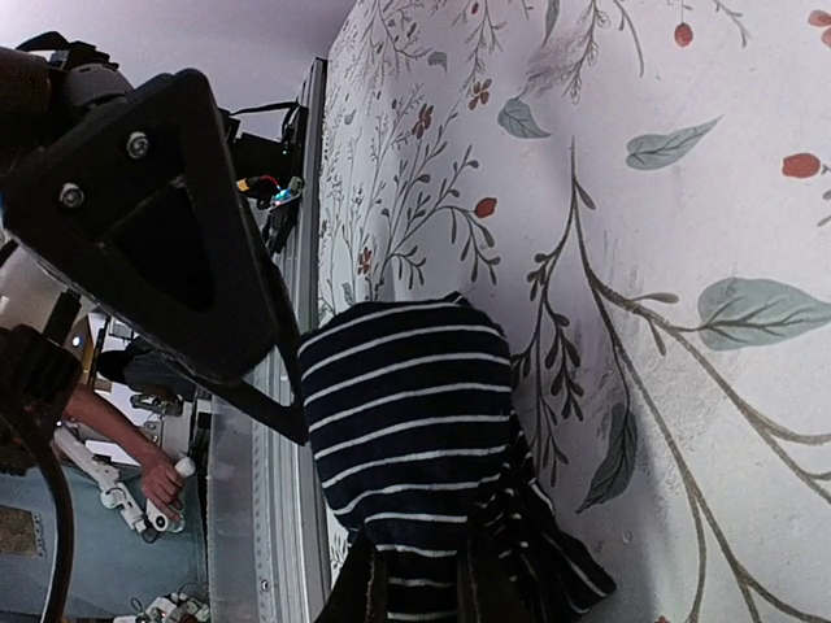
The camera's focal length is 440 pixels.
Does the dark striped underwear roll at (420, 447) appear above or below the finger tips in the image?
above

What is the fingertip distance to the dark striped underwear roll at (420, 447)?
28 millimetres

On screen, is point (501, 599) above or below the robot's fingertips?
below

